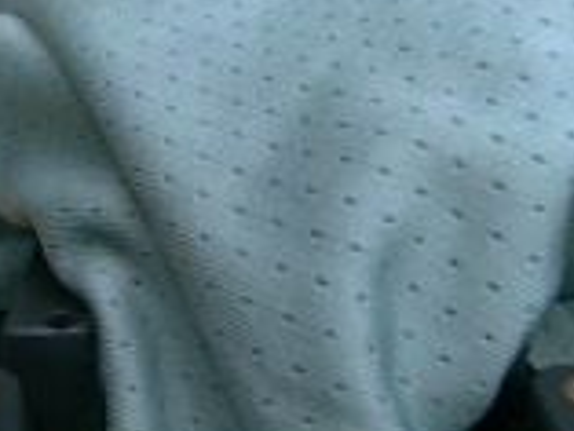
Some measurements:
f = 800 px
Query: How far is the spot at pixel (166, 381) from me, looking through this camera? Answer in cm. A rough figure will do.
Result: Roughly 8 cm.
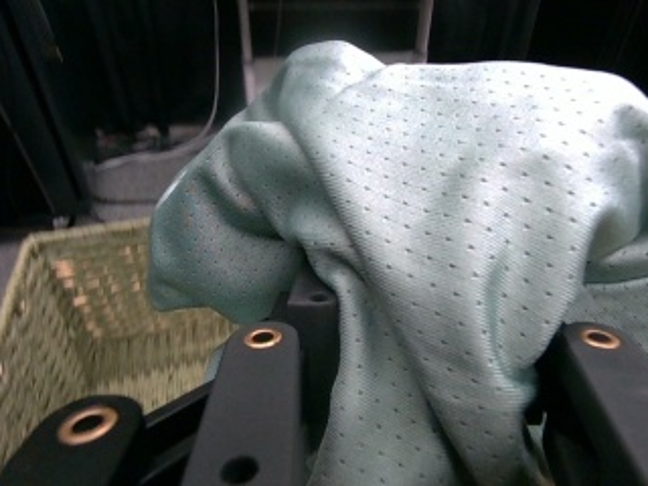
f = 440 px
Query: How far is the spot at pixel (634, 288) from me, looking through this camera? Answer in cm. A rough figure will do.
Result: Roughly 8 cm.
